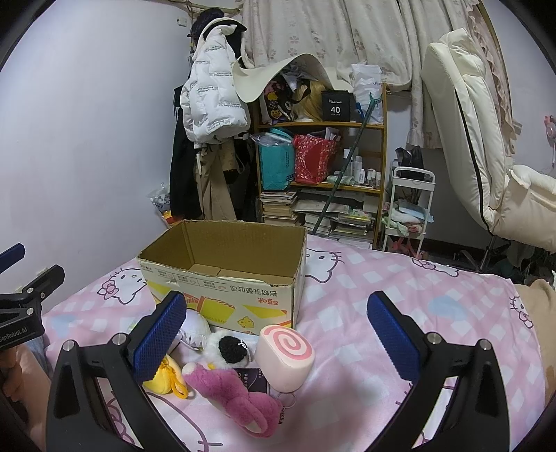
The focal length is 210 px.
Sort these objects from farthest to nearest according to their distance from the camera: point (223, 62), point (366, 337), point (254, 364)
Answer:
point (223, 62), point (366, 337), point (254, 364)

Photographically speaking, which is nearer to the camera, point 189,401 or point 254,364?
point 189,401

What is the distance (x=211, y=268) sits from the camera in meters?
0.423

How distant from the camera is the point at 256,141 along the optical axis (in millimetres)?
1015

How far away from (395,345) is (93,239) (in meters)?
1.344

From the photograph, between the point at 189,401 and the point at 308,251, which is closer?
the point at 189,401

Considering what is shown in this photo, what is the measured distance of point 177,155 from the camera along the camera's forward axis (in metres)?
1.054

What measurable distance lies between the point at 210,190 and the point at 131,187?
0.493 m

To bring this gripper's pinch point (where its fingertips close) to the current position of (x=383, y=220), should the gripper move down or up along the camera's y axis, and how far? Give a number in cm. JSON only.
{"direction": "up", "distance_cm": 8.5}

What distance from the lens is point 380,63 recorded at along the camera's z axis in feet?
2.623

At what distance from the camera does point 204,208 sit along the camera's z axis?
122.3 cm

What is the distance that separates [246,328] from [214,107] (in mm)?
854

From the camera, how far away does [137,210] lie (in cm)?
110.0

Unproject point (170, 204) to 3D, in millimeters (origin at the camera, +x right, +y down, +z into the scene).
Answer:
(-622, -155, 1138)

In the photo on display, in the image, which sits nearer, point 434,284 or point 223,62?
point 434,284

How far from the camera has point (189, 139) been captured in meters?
0.994

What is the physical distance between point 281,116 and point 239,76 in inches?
12.66

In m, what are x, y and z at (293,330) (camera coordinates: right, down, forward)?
(0.021, 0.124, 0.249)

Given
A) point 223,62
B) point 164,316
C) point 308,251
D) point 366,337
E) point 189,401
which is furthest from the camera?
point 223,62

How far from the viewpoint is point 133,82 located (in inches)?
32.78

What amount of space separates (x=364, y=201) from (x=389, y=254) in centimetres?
66.8

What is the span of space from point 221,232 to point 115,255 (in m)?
1.087

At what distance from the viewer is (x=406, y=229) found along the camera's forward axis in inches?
31.47

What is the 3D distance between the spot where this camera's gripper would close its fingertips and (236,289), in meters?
0.127

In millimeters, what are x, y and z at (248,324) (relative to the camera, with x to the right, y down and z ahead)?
(-39, 129, 274)

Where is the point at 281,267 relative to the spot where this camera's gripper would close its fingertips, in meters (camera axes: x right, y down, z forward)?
(0.007, 0.029, 0.255)

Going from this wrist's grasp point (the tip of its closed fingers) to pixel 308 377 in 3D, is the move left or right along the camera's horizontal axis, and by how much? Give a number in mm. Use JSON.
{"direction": "right", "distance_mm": 39}
